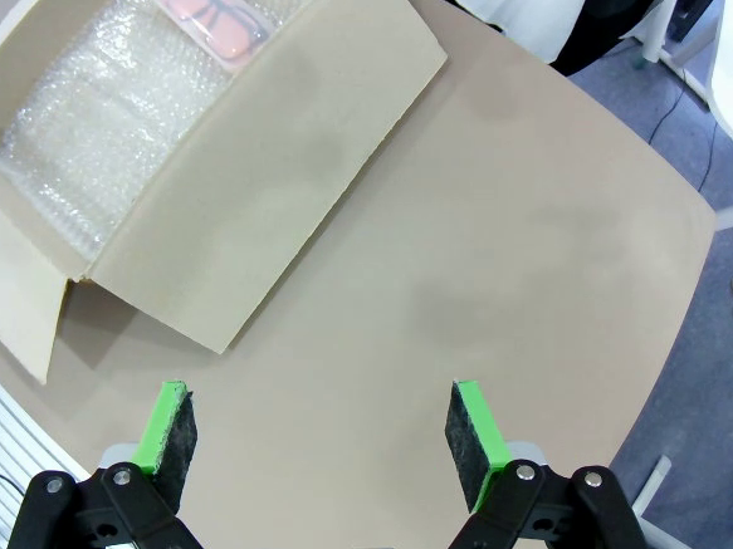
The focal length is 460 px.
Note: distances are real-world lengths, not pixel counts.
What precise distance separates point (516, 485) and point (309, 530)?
0.34 metres

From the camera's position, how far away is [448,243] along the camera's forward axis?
0.39m

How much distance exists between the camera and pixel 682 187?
0.41 metres

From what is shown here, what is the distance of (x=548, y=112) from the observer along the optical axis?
40.8 cm

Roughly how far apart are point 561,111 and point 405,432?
0.34 meters

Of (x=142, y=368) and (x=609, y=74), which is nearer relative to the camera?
(x=142, y=368)

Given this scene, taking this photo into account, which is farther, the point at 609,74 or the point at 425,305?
the point at 609,74

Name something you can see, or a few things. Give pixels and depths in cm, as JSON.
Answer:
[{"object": "pink case", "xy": [213, 14], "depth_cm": 37.2}]

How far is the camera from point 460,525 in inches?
14.28

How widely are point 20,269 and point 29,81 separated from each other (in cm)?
23.1

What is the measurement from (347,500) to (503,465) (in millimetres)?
310

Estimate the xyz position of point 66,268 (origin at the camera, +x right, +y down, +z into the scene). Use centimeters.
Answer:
(-21.2, -0.5, 27.2)

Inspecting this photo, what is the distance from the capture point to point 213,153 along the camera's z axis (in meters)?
0.30

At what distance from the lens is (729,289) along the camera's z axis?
129.6 centimetres

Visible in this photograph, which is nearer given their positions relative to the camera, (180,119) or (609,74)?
(180,119)

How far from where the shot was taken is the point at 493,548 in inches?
2.75

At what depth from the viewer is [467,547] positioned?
70 mm

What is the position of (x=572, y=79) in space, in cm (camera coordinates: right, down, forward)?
(72.3, -67.9, 137.8)
